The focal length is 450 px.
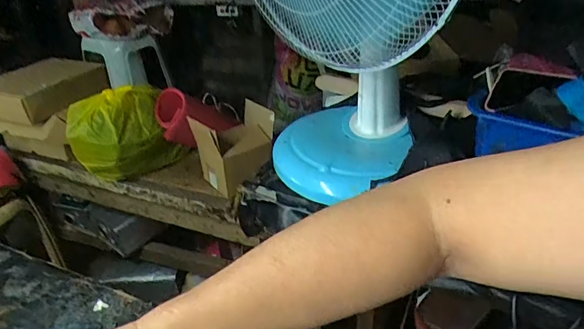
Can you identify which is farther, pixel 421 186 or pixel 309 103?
pixel 309 103

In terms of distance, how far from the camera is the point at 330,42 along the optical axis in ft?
1.97

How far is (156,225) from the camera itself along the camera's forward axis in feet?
4.06

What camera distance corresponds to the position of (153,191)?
3.697ft

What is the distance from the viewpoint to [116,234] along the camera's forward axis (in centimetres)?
126.4

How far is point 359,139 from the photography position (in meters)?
0.75

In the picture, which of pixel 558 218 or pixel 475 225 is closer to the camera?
pixel 558 218

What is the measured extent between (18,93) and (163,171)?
1.289 ft

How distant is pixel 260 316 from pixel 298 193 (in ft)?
1.30

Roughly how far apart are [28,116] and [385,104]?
0.88m

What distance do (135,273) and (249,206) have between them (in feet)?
2.56

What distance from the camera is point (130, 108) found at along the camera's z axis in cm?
109.7

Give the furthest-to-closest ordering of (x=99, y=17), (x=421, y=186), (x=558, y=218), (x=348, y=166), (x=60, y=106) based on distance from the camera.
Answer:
(x=99, y=17), (x=60, y=106), (x=348, y=166), (x=421, y=186), (x=558, y=218)

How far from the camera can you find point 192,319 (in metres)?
0.29

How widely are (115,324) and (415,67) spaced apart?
69.0 centimetres

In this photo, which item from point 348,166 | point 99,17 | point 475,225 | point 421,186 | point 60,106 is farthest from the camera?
point 99,17

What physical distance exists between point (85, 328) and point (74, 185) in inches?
38.66

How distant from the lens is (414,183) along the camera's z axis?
31.3cm

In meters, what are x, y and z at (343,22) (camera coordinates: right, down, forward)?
(0.061, -0.170, 0.536)

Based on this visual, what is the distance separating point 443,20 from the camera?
1.539 ft

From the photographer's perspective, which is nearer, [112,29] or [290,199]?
[290,199]

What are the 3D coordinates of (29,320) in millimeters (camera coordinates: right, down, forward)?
(-233, 139, 399)

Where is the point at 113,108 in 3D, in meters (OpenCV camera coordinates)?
(-0.422, -0.131, 1.062)
